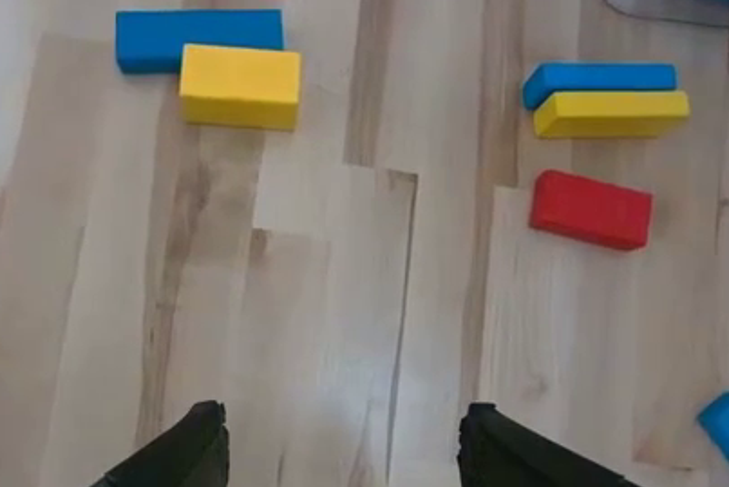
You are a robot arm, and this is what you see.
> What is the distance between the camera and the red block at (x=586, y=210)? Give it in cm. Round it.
around 32cm
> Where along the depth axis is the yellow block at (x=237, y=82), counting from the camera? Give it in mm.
around 297mm
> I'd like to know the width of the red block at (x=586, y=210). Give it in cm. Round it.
around 3cm
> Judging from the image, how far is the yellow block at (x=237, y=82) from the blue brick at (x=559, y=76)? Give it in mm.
around 174mm
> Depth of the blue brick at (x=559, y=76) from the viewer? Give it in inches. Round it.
around 12in
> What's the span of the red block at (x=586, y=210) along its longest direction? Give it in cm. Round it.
around 6cm
